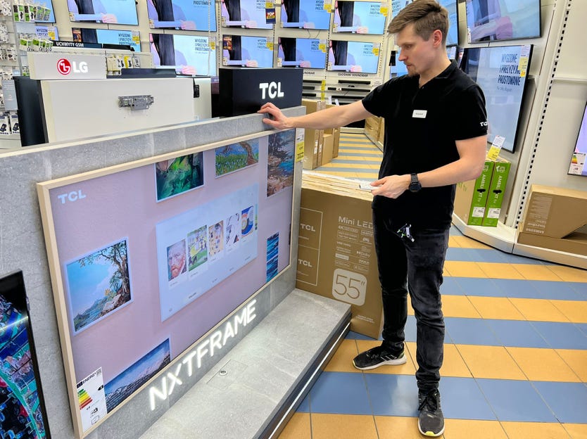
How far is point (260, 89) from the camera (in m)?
1.843
